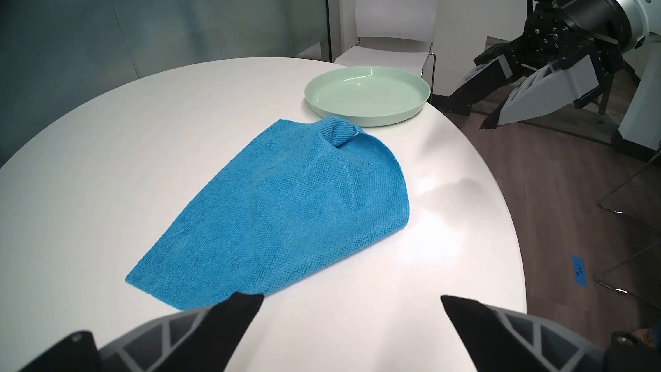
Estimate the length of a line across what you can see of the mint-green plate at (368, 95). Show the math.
True size ≈ 18.3 cm
Opposite edges: (304, 95), (428, 97)
Size in the image = √((428 - 304)² + (97 - 95)²) = 124 px
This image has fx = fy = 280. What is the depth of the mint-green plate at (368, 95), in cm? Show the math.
Depth = focal length × true size / size in the image = 280 × 18.3 / 124 = 41.3 cm
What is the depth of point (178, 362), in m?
0.065
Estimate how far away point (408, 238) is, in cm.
24.5
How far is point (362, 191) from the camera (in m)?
0.279
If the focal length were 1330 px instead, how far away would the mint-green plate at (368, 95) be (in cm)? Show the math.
Depth = focal length × true size / size in the image = 1330 × 18.3 / 124 = 196.3 cm
